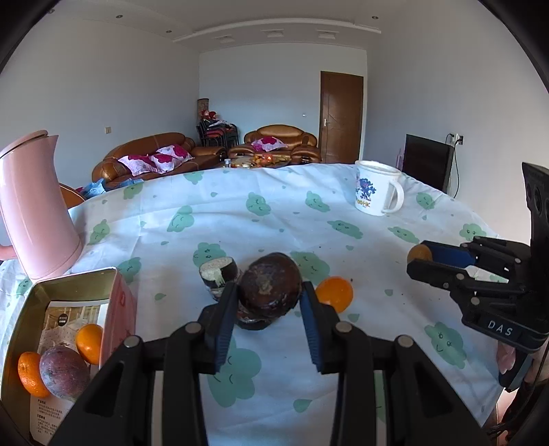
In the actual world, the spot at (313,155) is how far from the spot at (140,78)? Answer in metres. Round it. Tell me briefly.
About 3.1 meters, straight-line.
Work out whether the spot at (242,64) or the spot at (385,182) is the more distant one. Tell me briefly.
The spot at (242,64) is further.
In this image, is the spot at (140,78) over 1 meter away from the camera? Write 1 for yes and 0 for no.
1
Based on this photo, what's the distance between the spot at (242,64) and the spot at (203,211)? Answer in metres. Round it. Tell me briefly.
4.6 meters or so.
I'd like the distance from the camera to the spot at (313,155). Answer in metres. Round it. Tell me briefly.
3.2 meters, roughly.
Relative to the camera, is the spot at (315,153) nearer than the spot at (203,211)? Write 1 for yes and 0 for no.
0
